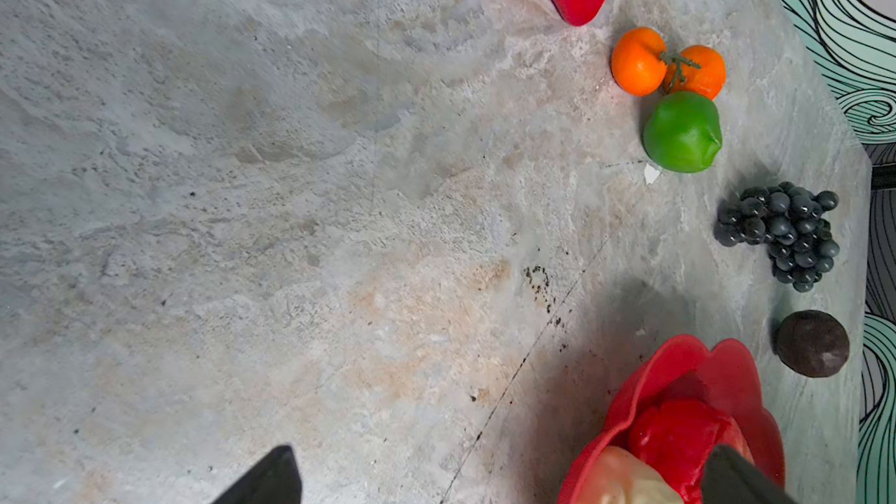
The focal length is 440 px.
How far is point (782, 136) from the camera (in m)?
0.505
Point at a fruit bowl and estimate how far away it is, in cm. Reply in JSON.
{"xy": [686, 369], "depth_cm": 29.3}
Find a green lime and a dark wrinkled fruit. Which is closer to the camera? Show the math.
Green lime: at (681, 131), depth ≈ 30.5 cm
Dark wrinkled fruit: at (811, 337), depth ≈ 42.1 cm
Comparison: 30.5 < 42.1
Answer: green lime
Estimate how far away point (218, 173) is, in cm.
16.6
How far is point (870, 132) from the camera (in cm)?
70.4
